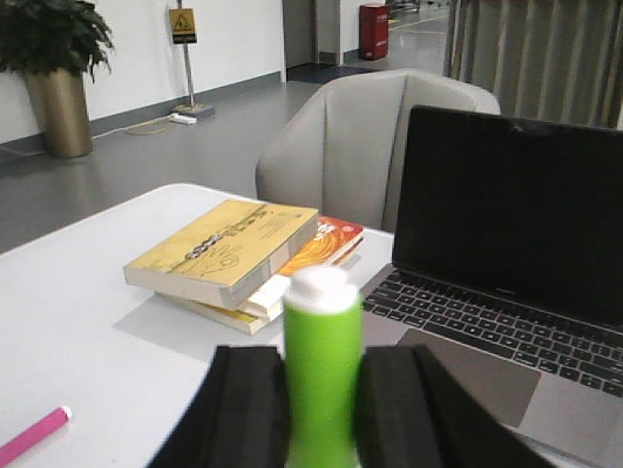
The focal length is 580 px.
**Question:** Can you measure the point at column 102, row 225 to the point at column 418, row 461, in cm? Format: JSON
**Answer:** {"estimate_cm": 87.0}

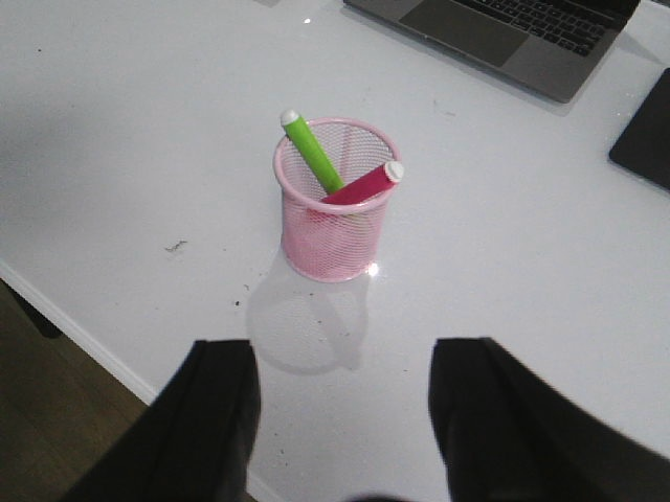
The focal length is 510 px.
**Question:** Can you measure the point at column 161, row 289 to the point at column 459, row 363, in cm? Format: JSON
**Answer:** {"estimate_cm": 34.0}

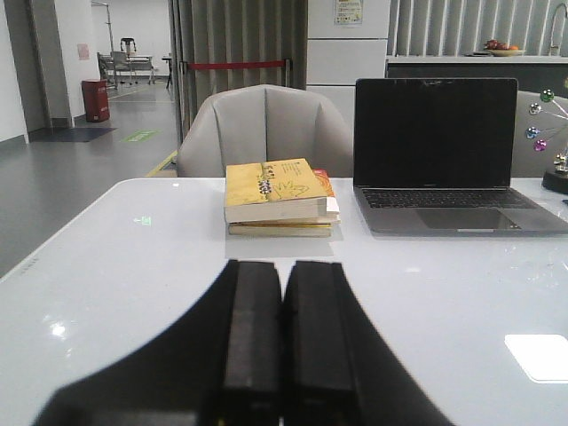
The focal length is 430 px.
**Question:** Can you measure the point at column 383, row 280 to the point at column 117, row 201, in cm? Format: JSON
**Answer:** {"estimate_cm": 51.4}

